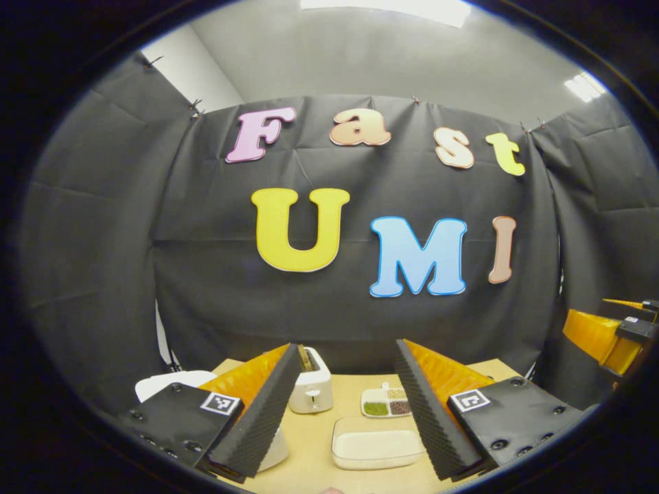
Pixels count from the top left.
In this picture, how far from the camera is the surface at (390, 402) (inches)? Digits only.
19.9
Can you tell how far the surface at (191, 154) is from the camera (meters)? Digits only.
0.801
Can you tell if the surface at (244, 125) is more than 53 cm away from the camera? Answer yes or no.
yes
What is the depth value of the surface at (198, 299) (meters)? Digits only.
0.755
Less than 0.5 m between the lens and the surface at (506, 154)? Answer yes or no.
no
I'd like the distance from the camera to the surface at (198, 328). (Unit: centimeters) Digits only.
75.2
